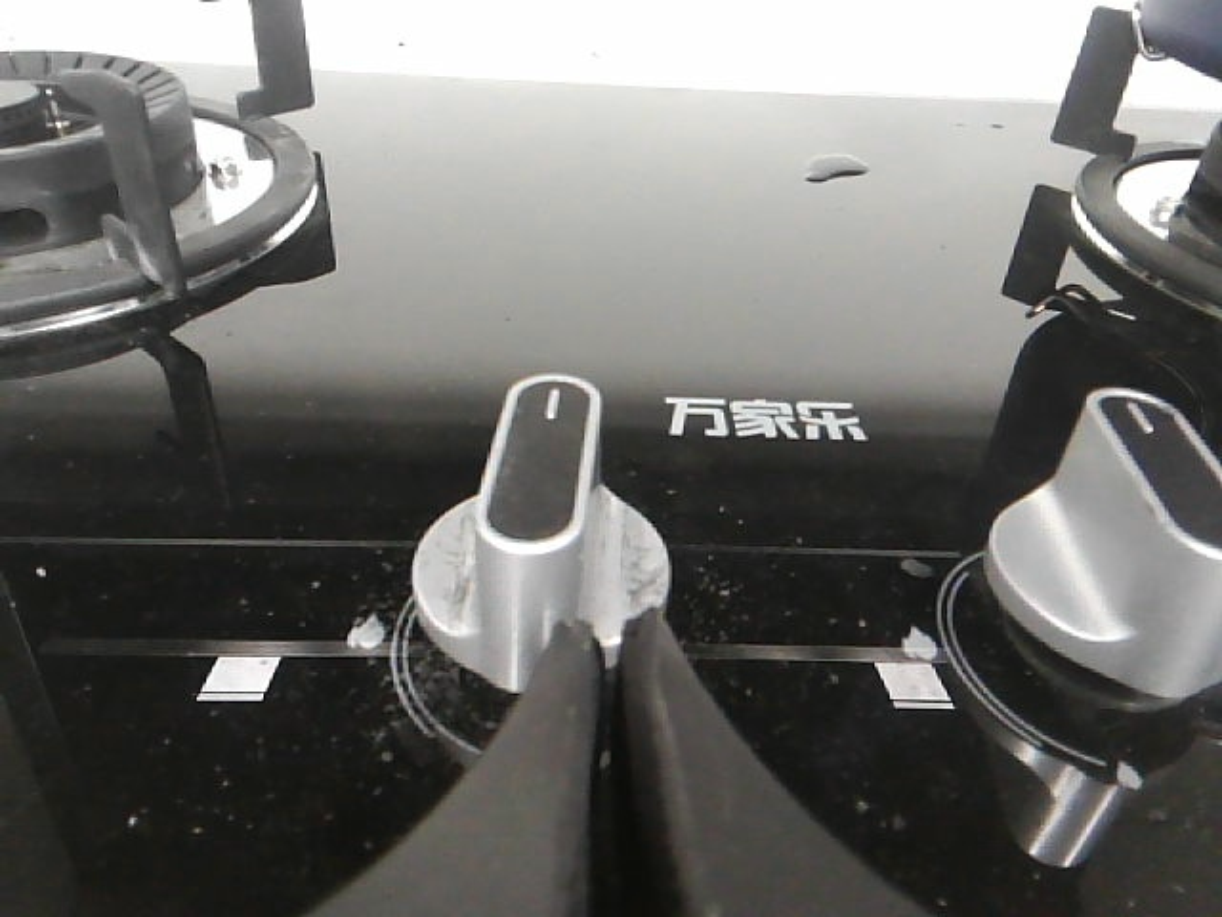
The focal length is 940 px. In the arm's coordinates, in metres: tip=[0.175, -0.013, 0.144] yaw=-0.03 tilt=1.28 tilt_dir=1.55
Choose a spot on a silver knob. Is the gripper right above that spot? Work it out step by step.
Silver knob: at (539, 518)
Going straight down, the gripper lands at: (600, 836)
Error right in the picture ≈ -0.010 m
Error up in the picture ≈ 0.025 m
Picture right, in the arm's axes = (cos(yaw), sin(yaw)) = (cos(-0.03), sin(-0.03)) = (1.000, -0.030)
Picture up, in the arm's axes = (-sin(yaw), cos(yaw)) = (0.030, 1.000)
Move = error right · picture right + error up · picture up = -0.010 · (1.000, -0.030) + 0.025 · (0.030, 1.000) = (-0.009, 0.025) m
New position = tip + move = (0.175, -0.013) + (-0.009, 0.025) = (0.166, 0.012) m
Length of the move = √((-0.009)² + 0.025²) = 0.027 m
Lined up (within 0.02 m)? 0.027 ≥ 0.02, so no
